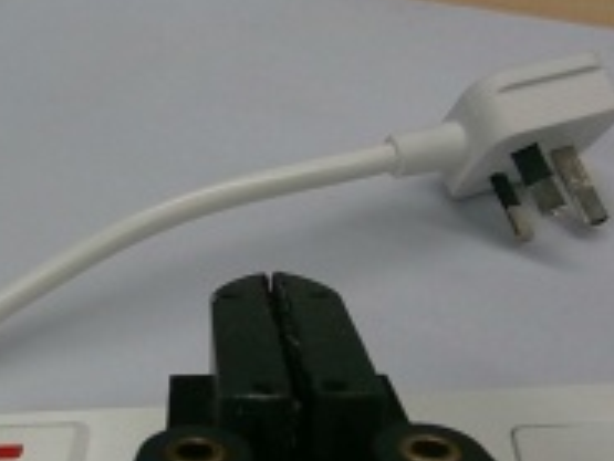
Question: For this image, determine the depth of the plug at pixel (539, 114). Roughly is fine.
Answer: approximately 17 cm

Question: Tell me how far into the scene point (310, 373) sits, measured from the camera. Roughly is fine.
Answer: approximately 8 cm

Question: How much is the distance from the plug at pixel (539, 114) to point (147, 28)? Roughly is fine.
Answer: approximately 18 cm

Question: Can you tell how far point (200, 121) is from the camera? Roughly is fine.
Answer: approximately 24 cm

Question: At what distance from the camera does point (134, 333) appear? Roughly is fine.
Answer: approximately 17 cm

Question: Depth estimate for point (224, 217), please. Roughly is fine.
Answer: approximately 20 cm

Question: How far is point (453, 402) from me, looking through this camera? Roughly is fine.
Answer: approximately 11 cm

